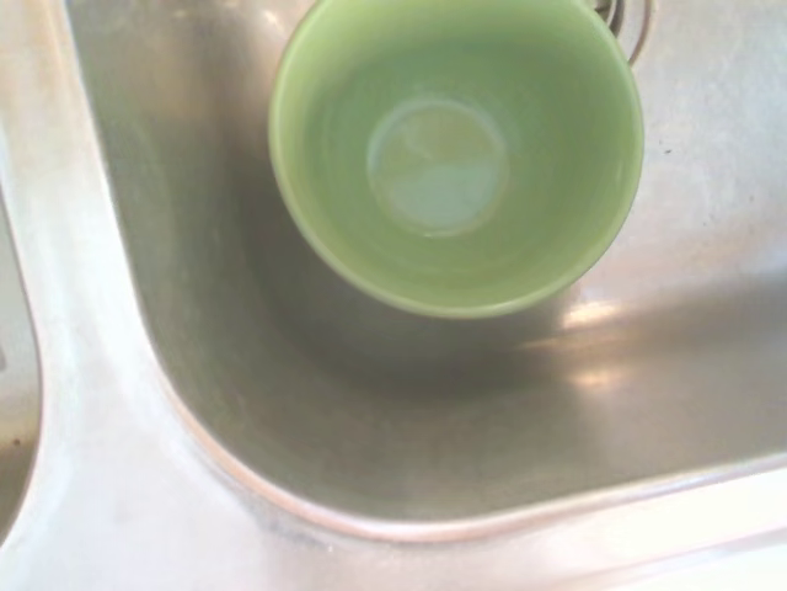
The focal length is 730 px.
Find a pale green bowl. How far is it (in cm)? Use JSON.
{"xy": [455, 148], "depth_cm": 38.3}
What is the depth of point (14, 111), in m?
0.202
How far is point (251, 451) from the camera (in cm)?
22.7
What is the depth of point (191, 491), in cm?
21.4
